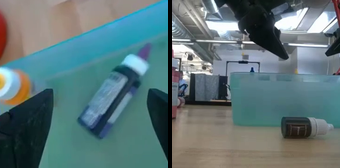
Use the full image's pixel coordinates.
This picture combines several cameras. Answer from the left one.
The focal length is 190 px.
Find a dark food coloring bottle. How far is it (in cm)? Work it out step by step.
Location: (114, 98)
Edges: (103, 83), (129, 101)
Size in the image = sqrt((129 - 103)^2 + (101 - 83)^2) = 32 px
Actual size: about 3.4 cm
Depth = focal length * actual size / size in the image = 190 * 3.4 / 32 = 20.2 cm
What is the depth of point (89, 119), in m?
0.199
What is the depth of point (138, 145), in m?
0.206
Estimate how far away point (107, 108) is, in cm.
19.9
